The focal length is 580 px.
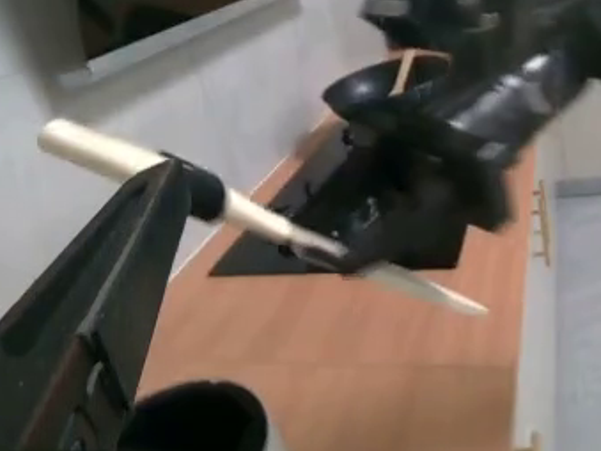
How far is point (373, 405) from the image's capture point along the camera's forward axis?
1.982ft

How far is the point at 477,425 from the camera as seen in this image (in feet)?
1.777

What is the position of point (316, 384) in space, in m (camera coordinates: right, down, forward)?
(0.019, 0.177, 0.661)

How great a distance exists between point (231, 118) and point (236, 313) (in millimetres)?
499

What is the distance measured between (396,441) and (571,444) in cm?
99.4

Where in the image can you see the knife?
(261, 222)

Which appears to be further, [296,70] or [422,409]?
[296,70]

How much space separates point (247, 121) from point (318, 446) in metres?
0.818

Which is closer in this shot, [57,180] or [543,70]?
[543,70]

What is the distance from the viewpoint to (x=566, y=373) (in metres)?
1.510

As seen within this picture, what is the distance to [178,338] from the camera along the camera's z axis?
826mm

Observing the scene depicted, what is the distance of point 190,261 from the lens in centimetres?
102.0

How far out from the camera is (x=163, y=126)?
101.1 centimetres

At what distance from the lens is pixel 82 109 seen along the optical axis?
33.58 inches

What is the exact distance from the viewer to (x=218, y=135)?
1156mm

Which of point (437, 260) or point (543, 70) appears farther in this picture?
point (437, 260)

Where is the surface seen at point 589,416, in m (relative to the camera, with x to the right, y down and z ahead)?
(0.713, 0.472, 1.382)

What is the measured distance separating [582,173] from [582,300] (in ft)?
2.256
